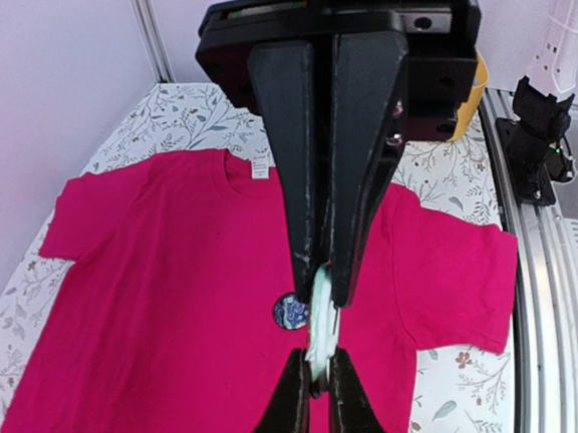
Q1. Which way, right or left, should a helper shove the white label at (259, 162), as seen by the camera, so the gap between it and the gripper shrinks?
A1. Right

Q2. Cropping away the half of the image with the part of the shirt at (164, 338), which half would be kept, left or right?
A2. Right

